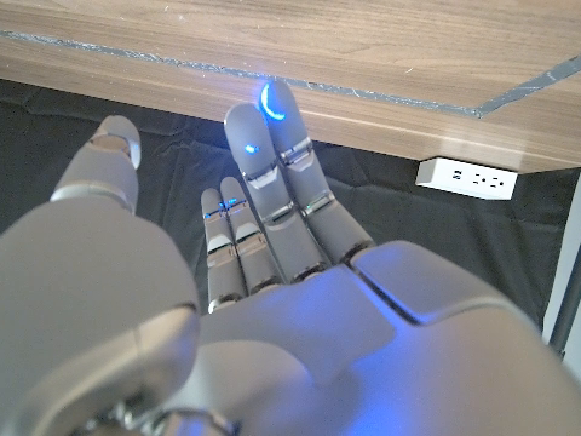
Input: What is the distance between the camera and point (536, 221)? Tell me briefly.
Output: Depth: 55.8 centimeters.
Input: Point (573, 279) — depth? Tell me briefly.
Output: The camera is 51.4 centimeters from point (573, 279).
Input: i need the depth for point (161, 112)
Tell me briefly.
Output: That's 58.9 centimeters.
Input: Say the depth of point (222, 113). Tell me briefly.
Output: I'd estimate 51.7 centimeters.
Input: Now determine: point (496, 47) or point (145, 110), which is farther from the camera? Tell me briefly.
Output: The more distant is point (145, 110).
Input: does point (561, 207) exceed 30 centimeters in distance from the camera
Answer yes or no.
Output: yes
